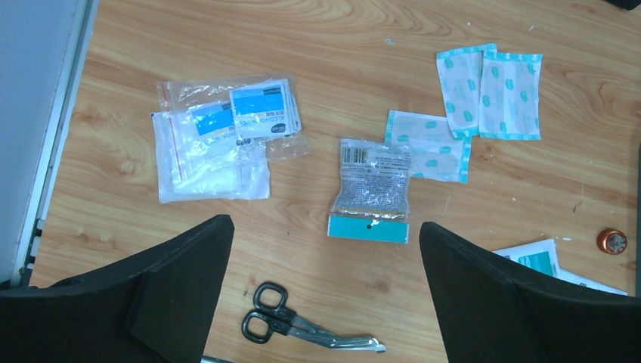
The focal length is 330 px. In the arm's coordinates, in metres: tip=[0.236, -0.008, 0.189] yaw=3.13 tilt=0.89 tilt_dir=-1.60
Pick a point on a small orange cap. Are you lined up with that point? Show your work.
Small orange cap: at (611, 241)
Spot straight below the gripper: (322, 206)
Gap right in the image: about 0.294 m
Gap up in the image: about -0.031 m
Image right, in the arm's axes = (cos(yaw), sin(yaw)) = (cos(3.13), sin(3.13)) = (-1.000, 0.012)
Image up, in the arm's axes = (-sin(yaw), cos(yaw)) = (-0.012, -1.000)
Move = gap right * image right + gap up * image up = 0.294 * (-1.000, 0.012) + (-0.031) * (-0.012, -1.000) = (-0.294, 0.035) m
Goal = tip + move = (0.236, -0.008) + (-0.294, 0.035) = (-0.058, 0.027) m
Distance to move = sqrt((-0.294)^2 + 0.035^2) = 0.296 m
Lined up (within 0.02 m)? 0.296 >= 0.02, so no
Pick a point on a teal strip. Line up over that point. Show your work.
Teal strip: at (372, 189)
Spot straight below the gripper: (322, 206)
Gap right in the image: about 0.047 m
Gap up in the image: about 0.018 m
Image right, in the arm's axes = (cos(yaw), sin(yaw)) = (cos(3.13), sin(3.13)) = (-1.000, 0.012)
Image up, in the arm's axes = (-sin(yaw), cos(yaw)) = (-0.012, -1.000)
Move = gap right * image right + gap up * image up = 0.047 * (-1.000, 0.012) + 0.018 * (-0.012, -1.000) = (-0.047, -0.017) m
Goal = tip + move = (0.236, -0.008) + (-0.047, -0.017) = (0.189, -0.025) m
Distance to move = sqrt((-0.047)^2 + (-0.017)^2) = 0.050 m
Lined up before moving (within 0.02 m)? 0.050 >= 0.02, so no
